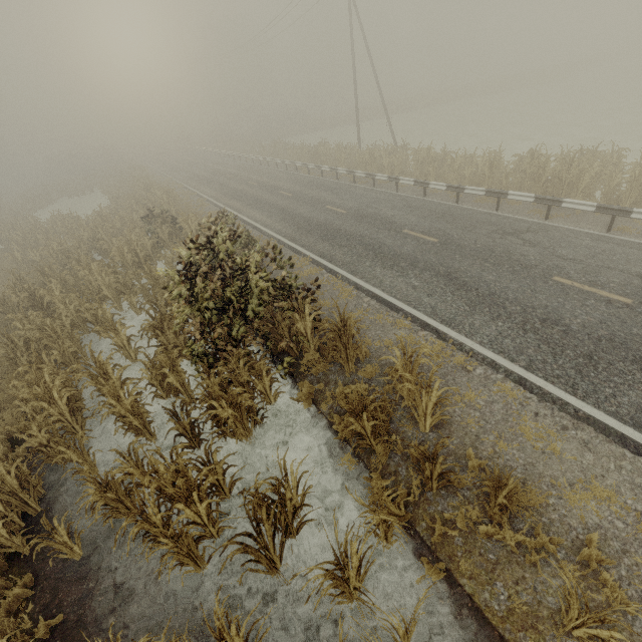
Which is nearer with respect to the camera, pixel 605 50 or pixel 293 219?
pixel 293 219

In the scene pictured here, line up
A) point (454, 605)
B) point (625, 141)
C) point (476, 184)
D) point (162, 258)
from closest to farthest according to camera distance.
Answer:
1. point (454, 605)
2. point (162, 258)
3. point (476, 184)
4. point (625, 141)

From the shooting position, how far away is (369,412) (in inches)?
219

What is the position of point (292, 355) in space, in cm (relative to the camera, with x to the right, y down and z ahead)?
(-77, 93, 866)

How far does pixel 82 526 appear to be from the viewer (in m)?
6.20

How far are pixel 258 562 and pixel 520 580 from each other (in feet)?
11.7

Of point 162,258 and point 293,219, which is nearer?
point 162,258

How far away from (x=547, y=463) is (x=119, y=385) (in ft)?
29.7

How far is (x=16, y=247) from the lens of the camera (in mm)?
19359

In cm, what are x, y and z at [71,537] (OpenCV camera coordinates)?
(-470, 408, 605)

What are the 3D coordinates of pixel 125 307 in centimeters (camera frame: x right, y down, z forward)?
(-811, -56, 1334)

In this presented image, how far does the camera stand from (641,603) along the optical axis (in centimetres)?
394

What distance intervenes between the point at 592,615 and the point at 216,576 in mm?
5012

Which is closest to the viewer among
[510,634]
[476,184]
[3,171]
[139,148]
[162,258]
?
[510,634]

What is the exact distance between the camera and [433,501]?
5.29 meters

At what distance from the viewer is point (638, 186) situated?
37.6 feet

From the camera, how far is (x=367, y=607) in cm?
463

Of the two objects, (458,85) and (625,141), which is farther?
(458,85)
